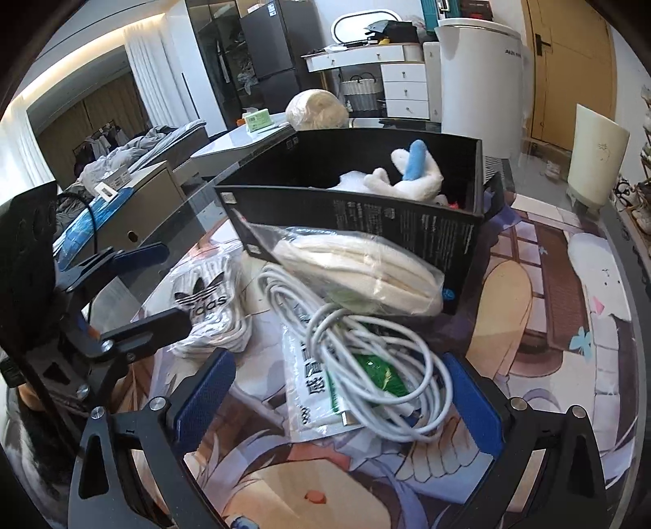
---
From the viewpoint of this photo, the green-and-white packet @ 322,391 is 12.6 centimetres away.
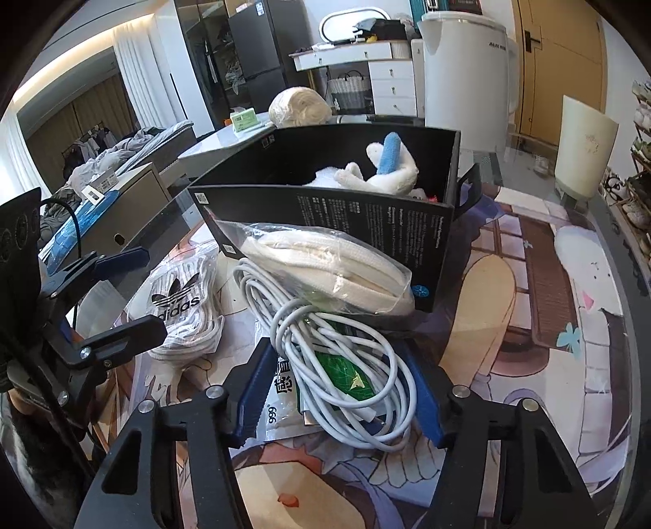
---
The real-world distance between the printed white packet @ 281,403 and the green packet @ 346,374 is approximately 4.3 centimetres.
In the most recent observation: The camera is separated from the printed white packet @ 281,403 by 11.7 centimetres.
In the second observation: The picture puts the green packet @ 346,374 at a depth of 10.3 centimetres.
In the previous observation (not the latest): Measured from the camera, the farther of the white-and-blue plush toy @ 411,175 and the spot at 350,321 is the white-and-blue plush toy @ 411,175.
